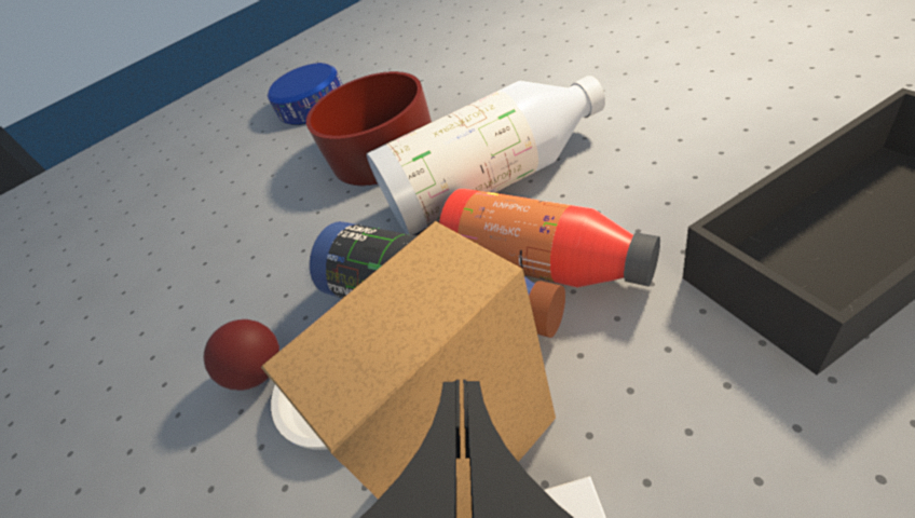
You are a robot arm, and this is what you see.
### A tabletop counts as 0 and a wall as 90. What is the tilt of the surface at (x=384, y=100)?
around 87 degrees

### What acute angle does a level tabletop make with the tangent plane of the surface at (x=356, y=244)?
around 8 degrees

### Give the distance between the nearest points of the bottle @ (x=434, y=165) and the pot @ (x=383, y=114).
around 0.031m

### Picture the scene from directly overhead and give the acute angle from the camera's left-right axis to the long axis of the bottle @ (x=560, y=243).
around 29 degrees

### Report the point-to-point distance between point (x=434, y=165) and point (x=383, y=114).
around 0.197m

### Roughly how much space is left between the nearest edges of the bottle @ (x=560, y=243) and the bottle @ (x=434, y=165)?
around 0.006m

